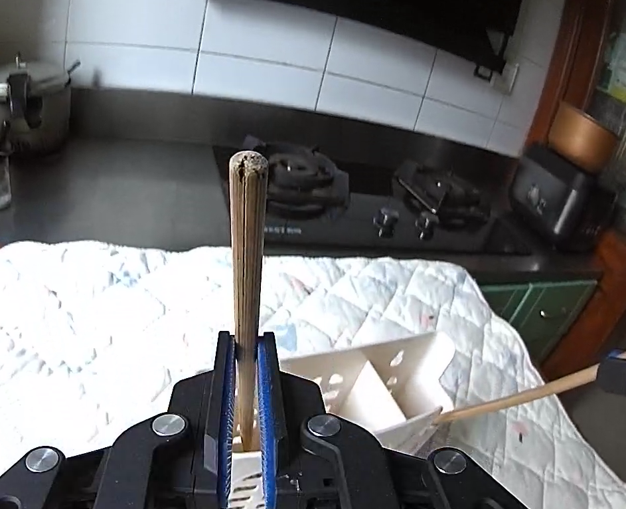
Prompt: is point (555, 36) further away than 70 centimetres from cam
(yes/no)
Response: Yes

Prompt: Looking at this photo, what's the depth of point (94, 98) in cm? Answer in a sentence.
Response: From the viewpoint of this photo, point (94, 98) is 81.5 centimetres away.

Prompt: Depth estimate for point (182, 484), please. (Unit: cm) Answer in a sentence.
Response: Point (182, 484) sits 6.3 centimetres from the camera.

Prompt: Looking at this photo, what's the depth of point (487, 371) in cm? Answer in a sentence.
Response: From where the picture was taken, point (487, 371) is about 49.5 centimetres away.

Prompt: Say the depth of point (180, 60). (Unit: cm) Answer in a sentence.
Response: The distance between the lens and point (180, 60) is 86.5 centimetres.

Prompt: Measure point (180, 60) to point (555, 36), straight line. (Unit: cm) Answer in a sentence.
Response: Measured point to point, point (180, 60) and point (555, 36) are 127.7 centimetres apart.

Prompt: Between point (164, 403) and point (164, 186), which is at greater depth? Answer in a sentence.
Response: Comparing point (164, 186) and point (164, 403), the more distant object is point (164, 186).

